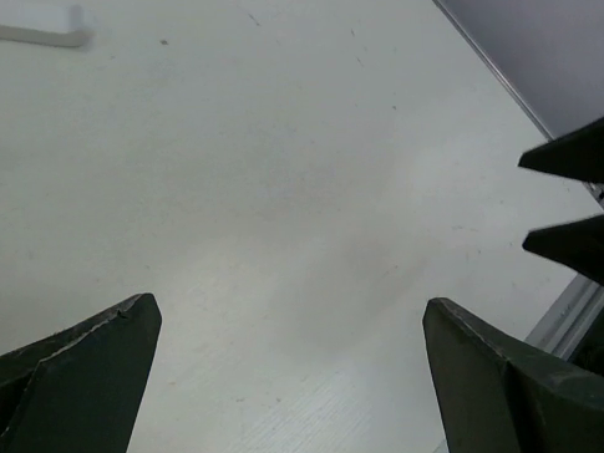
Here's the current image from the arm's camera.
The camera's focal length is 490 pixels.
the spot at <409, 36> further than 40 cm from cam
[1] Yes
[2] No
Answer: 1
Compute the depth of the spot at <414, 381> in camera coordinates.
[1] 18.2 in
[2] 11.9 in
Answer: 1
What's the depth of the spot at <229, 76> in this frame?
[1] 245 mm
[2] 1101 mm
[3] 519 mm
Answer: 3
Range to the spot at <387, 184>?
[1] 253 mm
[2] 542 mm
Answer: 2
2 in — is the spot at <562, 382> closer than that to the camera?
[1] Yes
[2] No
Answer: 2
